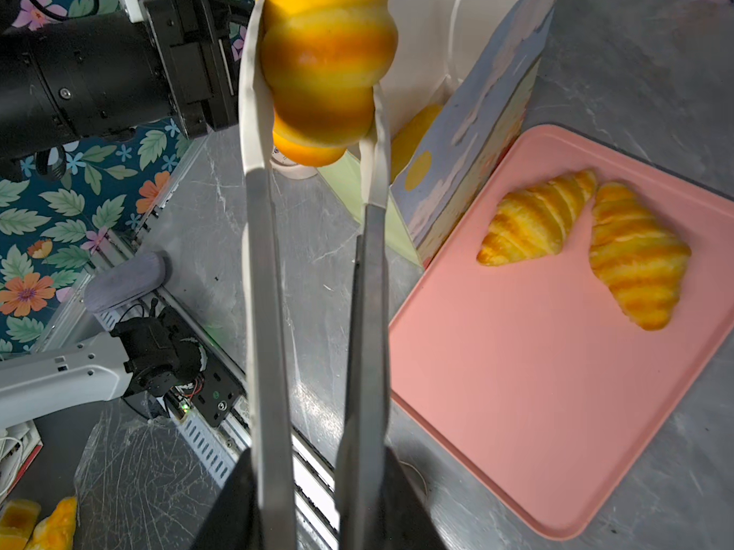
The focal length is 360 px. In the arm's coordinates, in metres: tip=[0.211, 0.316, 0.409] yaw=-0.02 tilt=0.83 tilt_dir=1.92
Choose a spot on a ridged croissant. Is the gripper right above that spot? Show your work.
Ridged croissant: at (536, 215)
Going straight down, the gripper lands at: (429, 391)
Offset right in the image ≈ 0.133 m
Offset up in the image ≈ 0.178 m
Image right, in the arm's axes = (cos(yaw), sin(yaw)) = (cos(-0.02), sin(-0.02)) = (1.000, -0.020)
Image up, in the arm's axes = (-sin(yaw), cos(yaw)) = (0.020, 1.000)
Move = offset right × image right + offset up × image up = 0.133 × (1.000, -0.020) + 0.178 × (0.020, 1.000) = (0.137, 0.175) m
Target = tip + move = (0.211, 0.316) + (0.137, 0.175) = (0.348, 0.491) m
Distance to move = √(0.137² + 0.175²) = 0.222 m
Lined up (within 0.02 m)? 0.222 ≥ 0.02, so no
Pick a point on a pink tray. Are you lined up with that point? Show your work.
Pink tray: at (529, 374)
Going straight down, the gripper lands at: (429, 391)
Offset right in the image ≈ 0.110 m
Offset up in the image ≈ 0.019 m
Image right, in the arm's axes = (cos(yaw), sin(yaw)) = (cos(-0.02), sin(-0.02)) = (1.000, -0.020)
Image up, in the arm's axes = (-sin(yaw), cos(yaw)) = (0.020, 1.000)
Move = offset right × image right + offset up × image up = 0.110 × (1.000, -0.020) + 0.019 × (0.020, 1.000) = (0.110, 0.017) m
Target = tip + move = (0.211, 0.316) + (0.110, 0.017) = (0.321, 0.333) m
Distance to move = √(0.110² + 0.017²) = 0.111 m
Lined up (within 0.02 m)? 0.111 ≥ 0.02, so no
